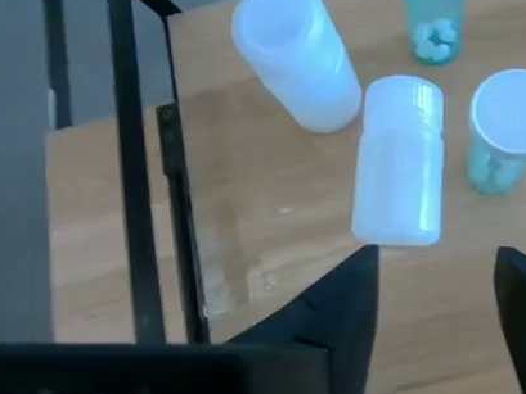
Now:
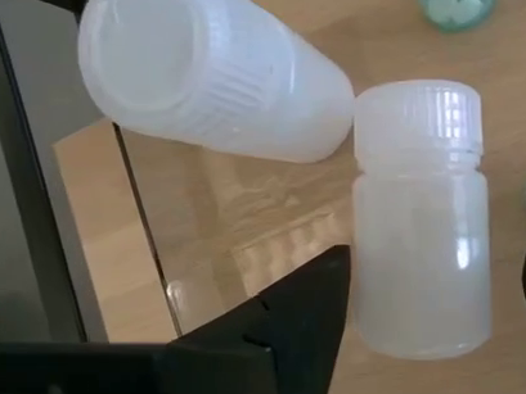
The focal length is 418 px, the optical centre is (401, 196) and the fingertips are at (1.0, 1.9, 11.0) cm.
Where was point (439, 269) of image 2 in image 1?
[412, 182]
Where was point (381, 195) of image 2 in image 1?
[378, 140]
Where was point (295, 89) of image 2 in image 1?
[337, 73]
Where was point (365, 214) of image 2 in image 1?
[365, 154]
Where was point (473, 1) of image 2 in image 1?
[444, 48]
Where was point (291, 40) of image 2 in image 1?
[340, 46]
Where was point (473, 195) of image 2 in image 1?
[435, 146]
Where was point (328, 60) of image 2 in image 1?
[352, 68]
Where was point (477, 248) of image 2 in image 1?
[435, 179]
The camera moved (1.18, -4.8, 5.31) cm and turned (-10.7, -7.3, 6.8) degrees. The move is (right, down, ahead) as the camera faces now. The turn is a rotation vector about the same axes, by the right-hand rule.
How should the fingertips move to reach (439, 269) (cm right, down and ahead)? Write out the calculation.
Same point in image 1: (412, 182)
Lens distortion: small
With the camera's turn undone = (412, 182) rotated by (10.7, 7.3, -6.8) degrees = (460, 97)
Parallax in y = 97 - 269 = -172 px
Pixels from centre = 97 - 196 = -99 px
Depth = (focal length * move down - pixels from centre * move ahead) / parallax = (418 * (-4.8) - (-99) * 5.31) / (-172) = (-2006.4 - (-525.69)) / (-172) = -1480.71 / (-172) = 8.6 cm
Right of the camera = (x - centre x) * depth / focal length = (439 - 401) * 8.6 / 418 = 0.8 cm
Down from the camera = (y - centre y) * depth / focal length = (269 - 196) * 8.6 / 418 = 1.5 cm
From the fingertips = (right, down, depth) - fingertips = (0.8, 1.5, 8.6) - (1.0, 1.9, 11.0) = (-0.2, -0.4, -2.4) cm
Would closing now pinch that exact spot? maybe
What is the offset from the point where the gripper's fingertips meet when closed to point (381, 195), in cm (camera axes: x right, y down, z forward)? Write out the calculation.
Same point in image 1: (378, 140)
Lens distortion: small
With the camera's turn undone = (378, 140) rotated by (10.7, 7.3, -6.8) degrees = (420, 58)
Parallax in y = 58 - 195 = -137 px
Pixels from centre = 58 - 196 = -138 px
Depth = (focal length * move down - pixels from centre * move ahead) / parallax = (418 * (-4.8) - (-138) * 5.31) / (-137) = (-2006.4 - (-732.78)) / (-137) = -1273.62 / (-137) = 9.3 cm
Right of the camera = (x - centre x) * depth / focal length = (381 - 401) * 9.3 / 418 = -0.4 cm
Down from the camera = (y - centre y) * depth / focal length = (195 - 196) * 9.3 / 418 = 0.0 cm
From the fingertips = (right, down, depth) - fingertips = (-0.4, 0.0, 9.3) - (1.0, 1.9, 11.0) = (-1.4, -1.9, -1.7) cm
Would closing now pinch that exact spot? no
